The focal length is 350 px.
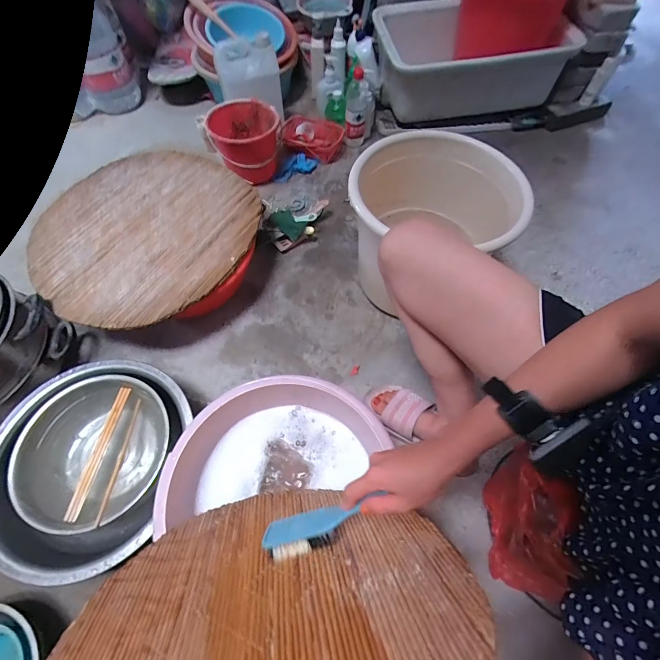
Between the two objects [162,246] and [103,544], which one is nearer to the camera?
[103,544]

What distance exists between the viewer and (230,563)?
424 millimetres

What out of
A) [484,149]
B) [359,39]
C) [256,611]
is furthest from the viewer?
[359,39]

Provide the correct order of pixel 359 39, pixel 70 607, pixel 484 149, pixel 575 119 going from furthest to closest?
pixel 575 119
pixel 359 39
pixel 484 149
pixel 70 607

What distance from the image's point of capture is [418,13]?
1.517m

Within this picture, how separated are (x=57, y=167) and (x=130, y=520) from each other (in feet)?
3.826

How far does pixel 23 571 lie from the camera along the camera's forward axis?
52.6 cm

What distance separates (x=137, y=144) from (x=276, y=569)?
4.393 feet

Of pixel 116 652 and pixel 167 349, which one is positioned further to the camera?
pixel 167 349

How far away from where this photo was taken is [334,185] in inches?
43.20

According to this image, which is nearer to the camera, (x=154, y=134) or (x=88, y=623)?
(x=88, y=623)

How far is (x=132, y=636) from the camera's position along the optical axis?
348 mm

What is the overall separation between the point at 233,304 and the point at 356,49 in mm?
995

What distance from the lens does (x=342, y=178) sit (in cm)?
119.3

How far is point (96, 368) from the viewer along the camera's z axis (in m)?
0.676

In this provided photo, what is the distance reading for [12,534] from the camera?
1.807 feet

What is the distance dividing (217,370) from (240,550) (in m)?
0.412

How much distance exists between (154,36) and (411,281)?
65.56 inches

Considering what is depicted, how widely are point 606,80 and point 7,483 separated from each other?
80.40 inches

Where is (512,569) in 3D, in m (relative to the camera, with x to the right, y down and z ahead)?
(0.294, 0.385, 0.556)

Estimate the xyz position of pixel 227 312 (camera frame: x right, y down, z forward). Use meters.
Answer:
(-0.253, -0.042, 0.856)

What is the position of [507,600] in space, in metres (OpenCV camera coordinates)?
(0.300, 0.457, 0.584)

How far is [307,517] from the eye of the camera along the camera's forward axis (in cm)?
44.1
